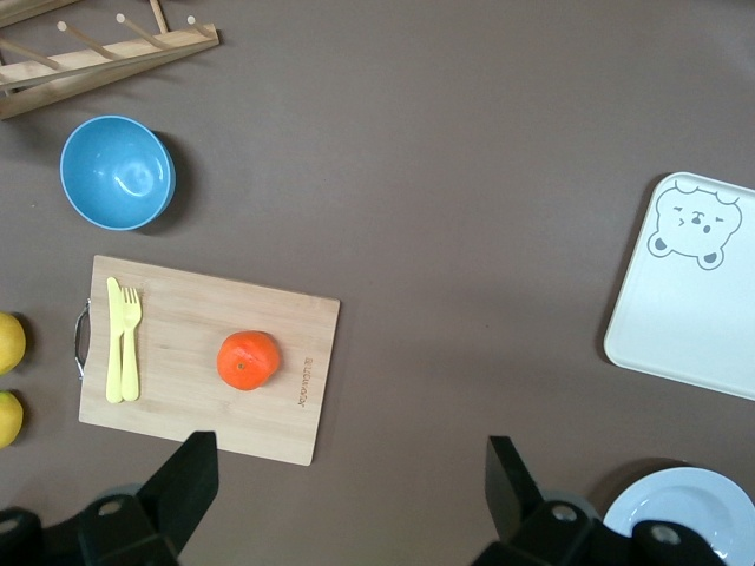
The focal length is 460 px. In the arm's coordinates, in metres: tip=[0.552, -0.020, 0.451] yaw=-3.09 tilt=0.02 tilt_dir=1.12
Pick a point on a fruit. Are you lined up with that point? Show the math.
Fruit: pixel (248, 356)
Going straight down, the gripper lands at: (377, 299)
Offset right in the image ~ -0.157 m
Offset up in the image ~ -0.059 m
Image right, in the arm's axes = (cos(yaw), sin(yaw)) = (cos(-3.09), sin(-3.09)) = (-0.999, -0.052)
Image up, in the arm's axes = (-sin(yaw), cos(yaw)) = (0.052, -0.999)
Move = offset right * image right + offset up * image up = -0.157 * (-0.999, -0.052) + (-0.059) * (0.052, -0.999) = (0.154, 0.067) m
Goal = tip + move = (0.552, -0.020) + (0.154, 0.067) = (0.706, 0.047) m
Length of the move = sqrt(0.154**2 + 0.067**2) = 0.168 m
Lined up (within 0.02 m)? 0.168 >= 0.02, so no
